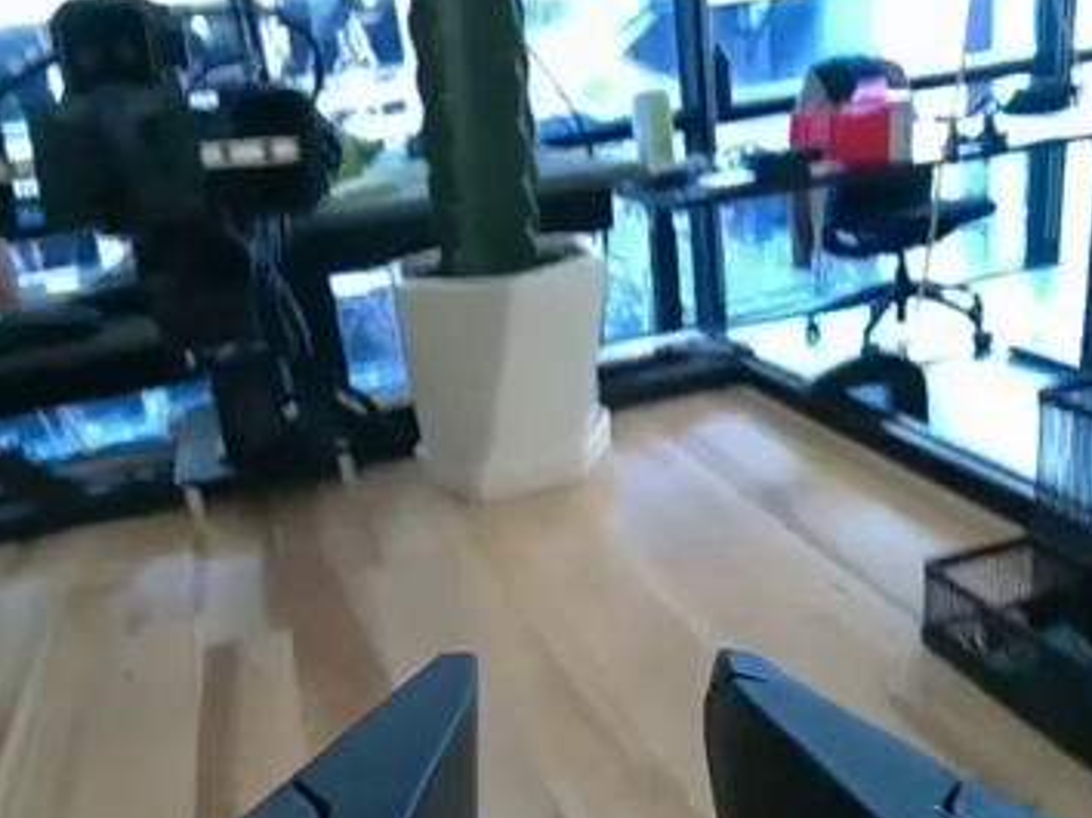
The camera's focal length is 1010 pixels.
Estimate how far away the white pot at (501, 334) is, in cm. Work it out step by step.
Actual span ≈ 13.3 cm
Opposite edges: (500, 279), (526, 490)
Span in the image = √((526 - 500)² + (490 - 279)²) = 213 px
Depth = focal length · actual span / span in the image = 1010 · 13.3 / 213 = 63.1 cm
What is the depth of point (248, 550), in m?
0.61
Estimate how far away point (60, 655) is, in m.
0.52
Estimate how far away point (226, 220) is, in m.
0.51
